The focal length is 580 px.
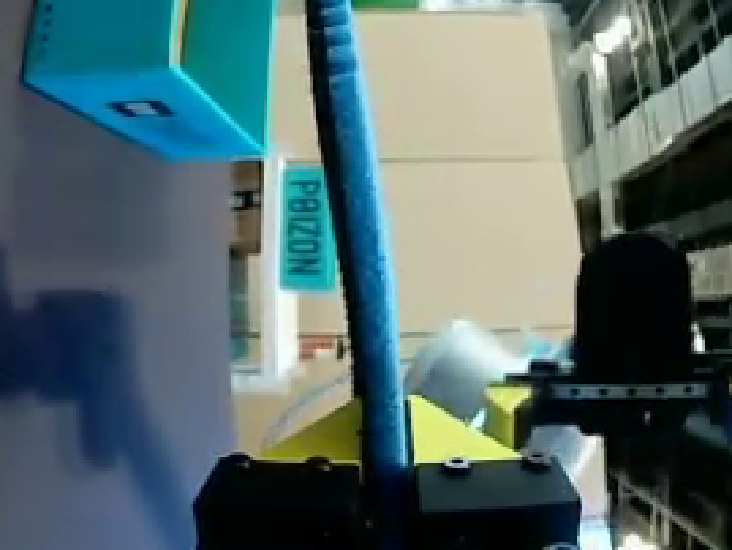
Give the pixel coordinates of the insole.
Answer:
(344, 137)

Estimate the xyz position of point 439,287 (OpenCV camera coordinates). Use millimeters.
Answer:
(304, 54, 2391)

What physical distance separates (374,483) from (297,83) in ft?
9.011

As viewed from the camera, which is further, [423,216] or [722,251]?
[722,251]

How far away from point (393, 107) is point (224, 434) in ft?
6.404

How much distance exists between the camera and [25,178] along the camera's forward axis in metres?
0.419

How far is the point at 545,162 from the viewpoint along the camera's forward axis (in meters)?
2.511

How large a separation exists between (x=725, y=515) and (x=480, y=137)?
6.225 meters

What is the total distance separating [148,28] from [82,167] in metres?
0.194

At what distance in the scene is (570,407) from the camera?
0.936 feet

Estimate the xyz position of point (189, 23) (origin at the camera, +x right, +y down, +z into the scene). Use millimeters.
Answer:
(-265, -359, 755)

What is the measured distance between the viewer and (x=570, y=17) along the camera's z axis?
28.371ft

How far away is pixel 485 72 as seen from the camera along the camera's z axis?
2.605m

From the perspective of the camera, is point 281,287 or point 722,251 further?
point 722,251

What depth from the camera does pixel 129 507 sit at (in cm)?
60.0

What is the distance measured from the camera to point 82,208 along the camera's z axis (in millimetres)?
521

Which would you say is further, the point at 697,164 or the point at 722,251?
the point at 697,164

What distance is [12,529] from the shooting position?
373mm
